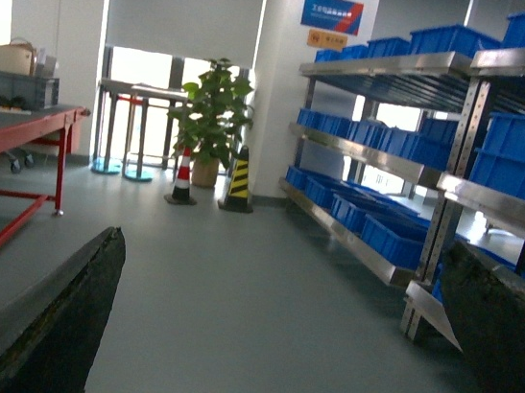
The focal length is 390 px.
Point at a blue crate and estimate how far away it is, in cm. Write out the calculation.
Location: (460, 38)
Endpoints: (455, 51), (456, 24)
Apparent span = √((456 − 455)² + (51 − 24)²) = 27 px
Actual span ≈ 12.6 cm
Distance from the camera = focal length × actual span ÷ apparent span = 390 × 12.6 ÷ 27 = 182.0 cm
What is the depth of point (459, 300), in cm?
8.9
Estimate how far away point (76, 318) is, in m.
0.079
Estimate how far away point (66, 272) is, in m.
0.081
